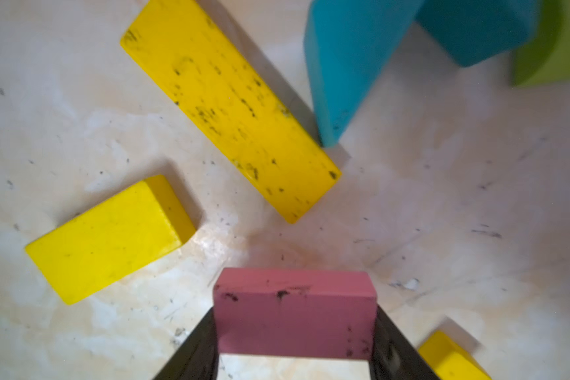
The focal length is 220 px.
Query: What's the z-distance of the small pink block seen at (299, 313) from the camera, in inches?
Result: Looks like 3.2 in.
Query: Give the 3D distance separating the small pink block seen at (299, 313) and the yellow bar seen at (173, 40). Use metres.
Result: Just about 0.103 m.
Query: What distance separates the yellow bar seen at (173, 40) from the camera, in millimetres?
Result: Depth: 81 mm.
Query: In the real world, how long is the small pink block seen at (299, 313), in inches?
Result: Somewhere around 2.4 in.
